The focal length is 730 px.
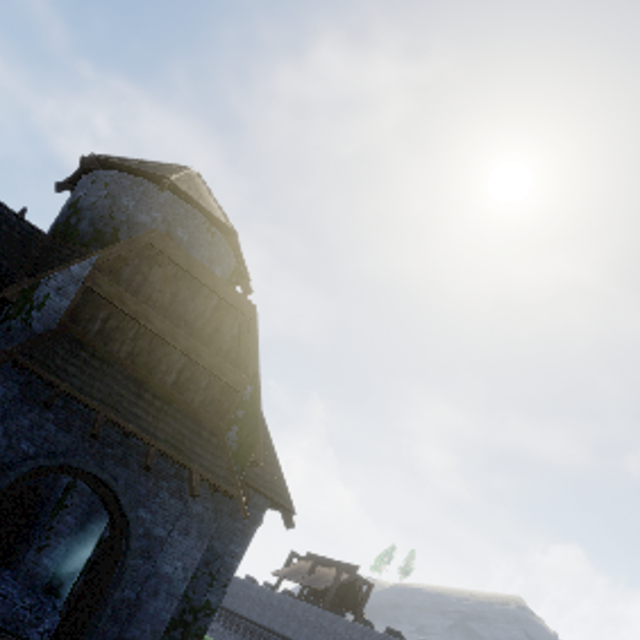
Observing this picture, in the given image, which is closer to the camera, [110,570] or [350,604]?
[110,570]

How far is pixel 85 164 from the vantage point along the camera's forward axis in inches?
785

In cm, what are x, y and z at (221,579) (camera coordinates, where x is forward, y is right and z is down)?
(1904, -278, 715)

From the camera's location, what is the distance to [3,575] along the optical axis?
71.8 ft

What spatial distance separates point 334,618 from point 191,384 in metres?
32.8

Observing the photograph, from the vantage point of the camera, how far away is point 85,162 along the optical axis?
19934mm

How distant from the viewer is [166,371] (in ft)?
51.7

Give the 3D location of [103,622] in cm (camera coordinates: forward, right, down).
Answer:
(1384, -451, 626)

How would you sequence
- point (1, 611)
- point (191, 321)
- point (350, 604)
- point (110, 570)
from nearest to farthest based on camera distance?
point (110, 570) < point (191, 321) < point (1, 611) < point (350, 604)

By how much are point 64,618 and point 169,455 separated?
13.8ft

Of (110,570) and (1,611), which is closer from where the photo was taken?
(110,570)

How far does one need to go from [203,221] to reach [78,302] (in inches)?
250

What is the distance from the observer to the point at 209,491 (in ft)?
52.1

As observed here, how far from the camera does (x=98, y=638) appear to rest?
14.0 meters

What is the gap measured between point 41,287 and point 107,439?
3.43 m

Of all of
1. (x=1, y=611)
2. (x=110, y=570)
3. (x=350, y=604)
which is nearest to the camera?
(x=110, y=570)

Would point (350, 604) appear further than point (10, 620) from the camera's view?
Yes

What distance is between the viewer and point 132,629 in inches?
567

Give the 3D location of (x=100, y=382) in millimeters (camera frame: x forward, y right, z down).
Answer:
(14386, -4572, 1291)

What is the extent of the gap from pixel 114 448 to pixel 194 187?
928 centimetres

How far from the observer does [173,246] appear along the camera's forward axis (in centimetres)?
1615

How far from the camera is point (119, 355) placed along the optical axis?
15.2 meters

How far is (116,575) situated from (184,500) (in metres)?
2.22
